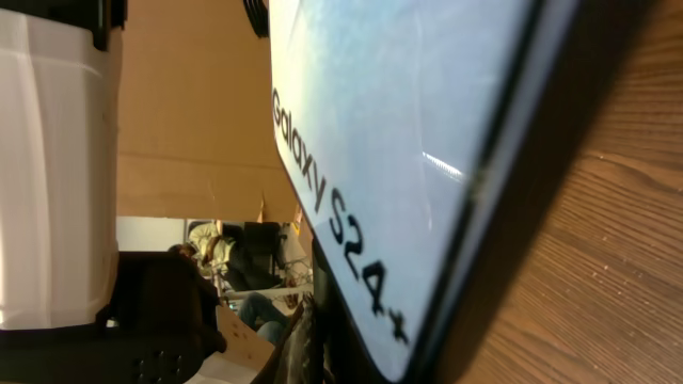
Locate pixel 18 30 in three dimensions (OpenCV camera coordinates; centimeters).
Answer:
(-13.2, -6.6, 14.2)

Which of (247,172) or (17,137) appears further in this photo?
(247,172)

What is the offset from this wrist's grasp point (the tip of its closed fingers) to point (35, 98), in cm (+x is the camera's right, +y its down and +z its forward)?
(-13.6, -7.6, 6.0)

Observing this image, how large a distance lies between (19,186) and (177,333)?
0.126m

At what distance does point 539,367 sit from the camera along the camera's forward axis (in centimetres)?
31.5

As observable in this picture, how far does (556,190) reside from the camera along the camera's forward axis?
31.0 cm

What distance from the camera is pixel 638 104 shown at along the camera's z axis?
257mm

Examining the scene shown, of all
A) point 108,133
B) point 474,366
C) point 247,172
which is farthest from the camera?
point 247,172

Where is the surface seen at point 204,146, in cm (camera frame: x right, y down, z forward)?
(-32.0, -10.4, 82.2)

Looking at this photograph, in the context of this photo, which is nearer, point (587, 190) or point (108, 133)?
point (108, 133)

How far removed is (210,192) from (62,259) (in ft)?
2.283

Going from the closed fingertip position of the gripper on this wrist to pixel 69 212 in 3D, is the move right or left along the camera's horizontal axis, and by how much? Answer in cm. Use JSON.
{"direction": "left", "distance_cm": 14.2}

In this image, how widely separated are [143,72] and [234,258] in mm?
3396

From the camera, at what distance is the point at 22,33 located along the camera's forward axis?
0.143 metres

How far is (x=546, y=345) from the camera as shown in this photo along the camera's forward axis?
1.016 feet

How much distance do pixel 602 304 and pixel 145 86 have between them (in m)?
0.844

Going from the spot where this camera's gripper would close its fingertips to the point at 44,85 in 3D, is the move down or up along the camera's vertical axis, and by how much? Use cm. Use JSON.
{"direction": "up", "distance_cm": 8.2}

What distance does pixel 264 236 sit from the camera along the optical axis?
13.595 ft

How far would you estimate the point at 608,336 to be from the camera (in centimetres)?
26.6

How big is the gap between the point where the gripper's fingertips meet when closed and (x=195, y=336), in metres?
0.184

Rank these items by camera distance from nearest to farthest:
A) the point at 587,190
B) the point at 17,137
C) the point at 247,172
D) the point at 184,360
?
1. the point at 17,137
2. the point at 184,360
3. the point at 587,190
4. the point at 247,172

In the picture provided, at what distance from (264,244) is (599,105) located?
402.3 cm

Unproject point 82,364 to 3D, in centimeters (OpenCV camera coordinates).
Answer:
(-15.6, 10.6, 20.9)

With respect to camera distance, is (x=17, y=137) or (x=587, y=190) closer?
(x=17, y=137)

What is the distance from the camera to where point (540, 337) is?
315 mm

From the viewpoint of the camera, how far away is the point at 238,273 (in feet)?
12.515

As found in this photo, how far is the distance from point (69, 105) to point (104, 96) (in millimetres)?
15
